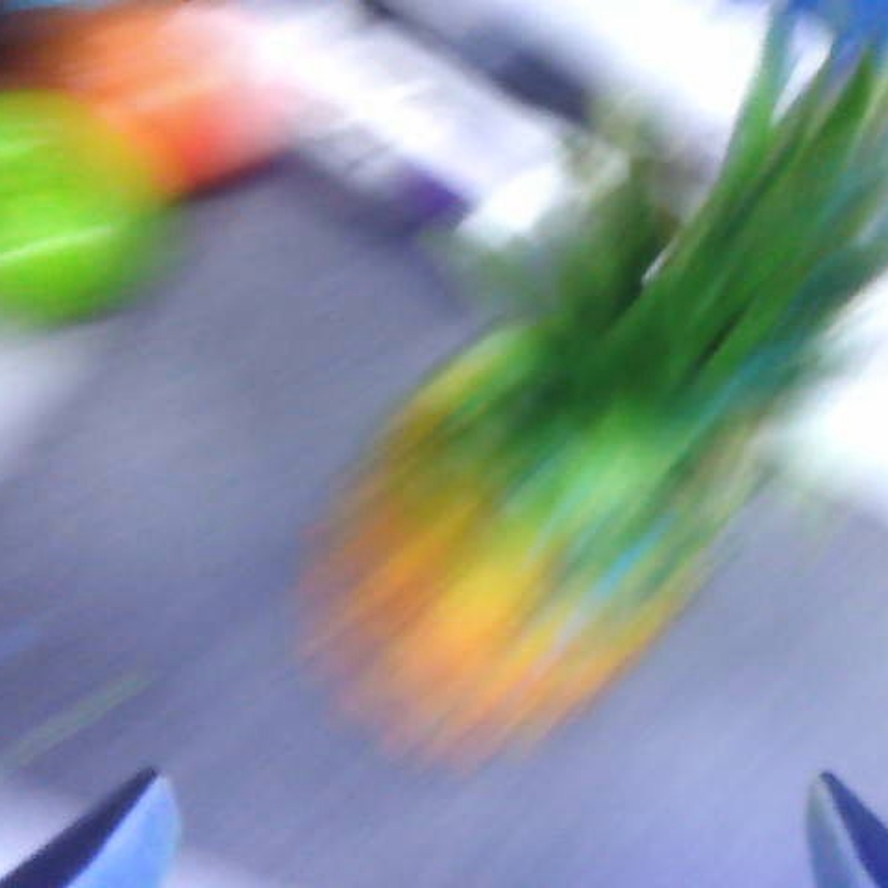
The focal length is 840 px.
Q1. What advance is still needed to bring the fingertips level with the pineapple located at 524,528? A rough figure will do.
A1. 11 cm ahead.

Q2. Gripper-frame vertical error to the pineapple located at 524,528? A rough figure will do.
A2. Move 4 cm down.

